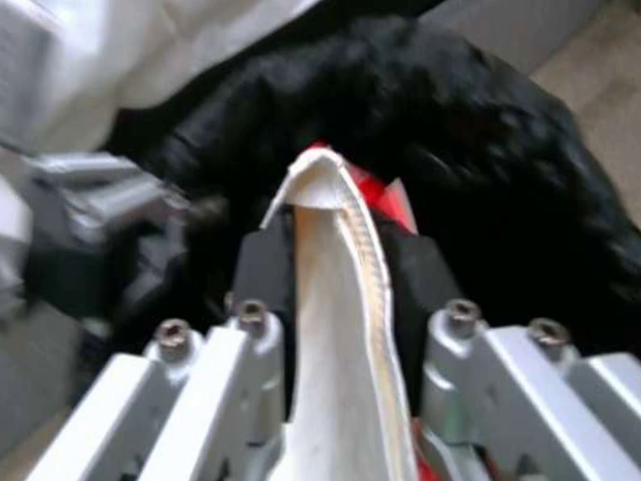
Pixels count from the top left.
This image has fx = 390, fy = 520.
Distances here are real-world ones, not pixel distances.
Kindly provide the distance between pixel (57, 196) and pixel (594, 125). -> 810 millimeters
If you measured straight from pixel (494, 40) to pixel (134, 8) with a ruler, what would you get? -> 596 millimeters
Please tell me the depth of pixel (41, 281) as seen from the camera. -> 138 millimeters
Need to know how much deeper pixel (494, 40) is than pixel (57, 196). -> 551 millimeters
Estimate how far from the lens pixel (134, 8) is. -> 359 millimeters
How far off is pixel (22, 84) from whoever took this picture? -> 139 millimeters
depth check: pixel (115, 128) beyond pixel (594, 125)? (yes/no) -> No
